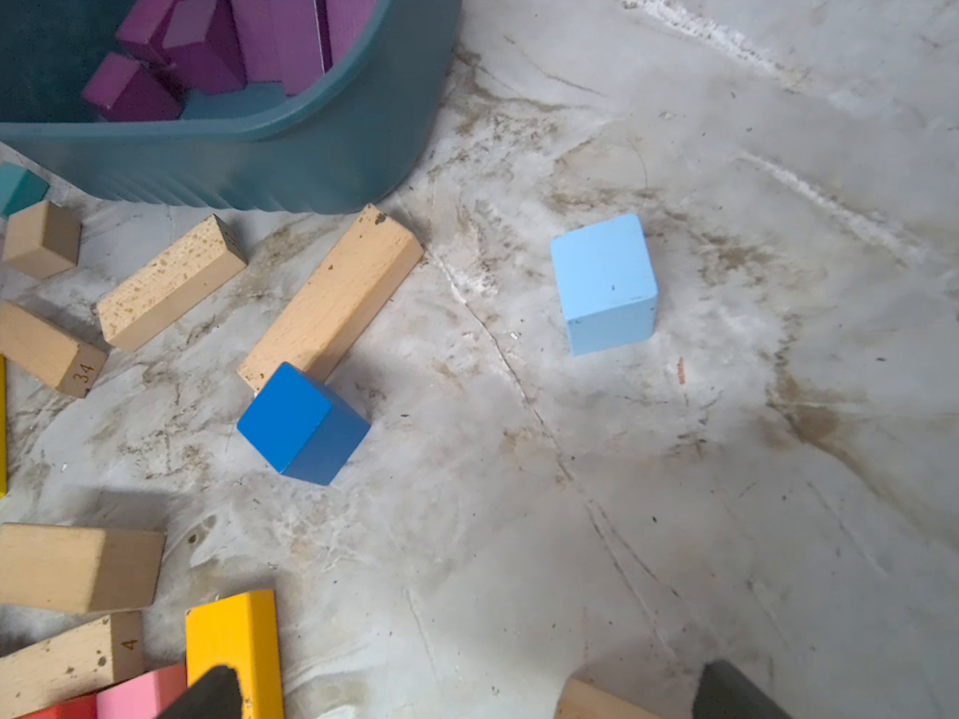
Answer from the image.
(1) To bring the light blue cube seen at [609, 294] into the middle of the view after focusing on the dark blue cube seen at [305, 429], should I tell the operator to pan left or right?
Solution: right
(2) Viewed upside down, would the light blue cube seen at [609, 294] look lower in the photo than the dark blue cube seen at [305, 429]?
Solution: yes
(3) Nudging the dark blue cube seen at [305, 429] sideways with fingers on its right side in the camera's view: away from the gripper or toward the gripper?
Solution: away from the gripper
(4) If someone viewed this photo upside down, would the dark blue cube seen at [305, 429] look higher than the light blue cube seen at [609, 294] to them?
Solution: yes
